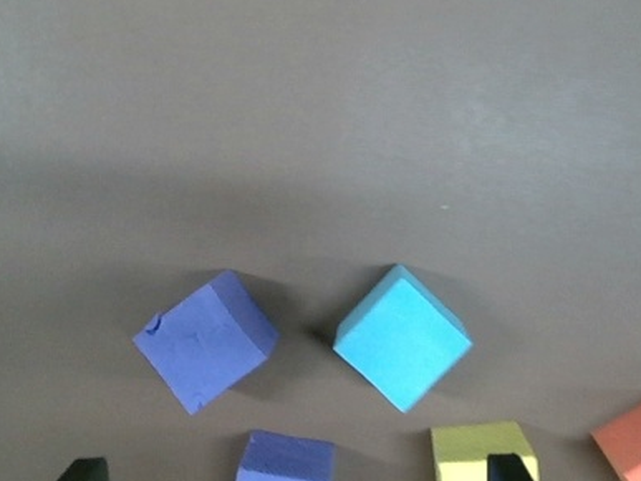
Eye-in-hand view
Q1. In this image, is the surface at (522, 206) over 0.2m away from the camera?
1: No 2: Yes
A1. 2: Yes

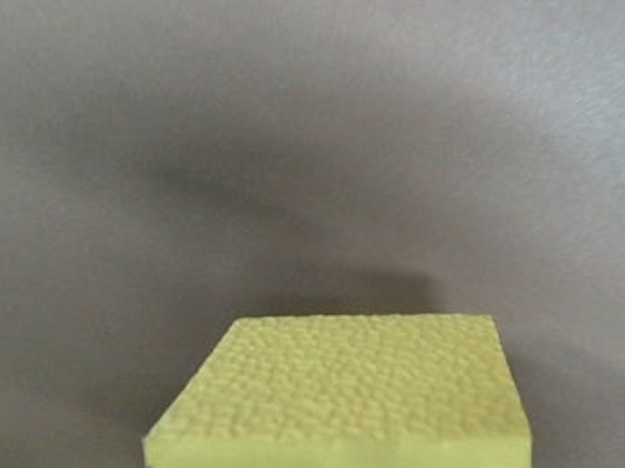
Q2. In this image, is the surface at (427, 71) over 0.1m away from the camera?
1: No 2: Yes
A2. 2: Yes

